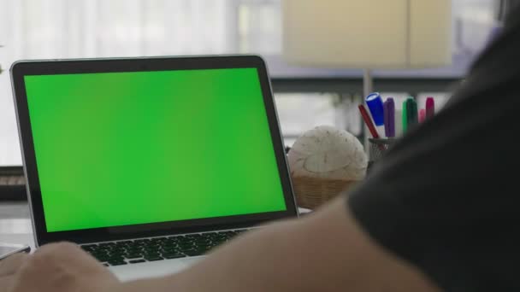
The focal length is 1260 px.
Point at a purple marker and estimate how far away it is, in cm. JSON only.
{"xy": [389, 117], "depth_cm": 186.2}
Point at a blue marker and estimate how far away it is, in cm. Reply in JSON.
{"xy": [376, 110], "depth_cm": 187.7}
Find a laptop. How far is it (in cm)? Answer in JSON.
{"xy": [150, 155], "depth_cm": 166.5}
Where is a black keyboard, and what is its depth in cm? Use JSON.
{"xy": [157, 248], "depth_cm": 159.2}
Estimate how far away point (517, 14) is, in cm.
99.5
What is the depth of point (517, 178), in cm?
98.6
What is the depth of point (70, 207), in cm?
160.4
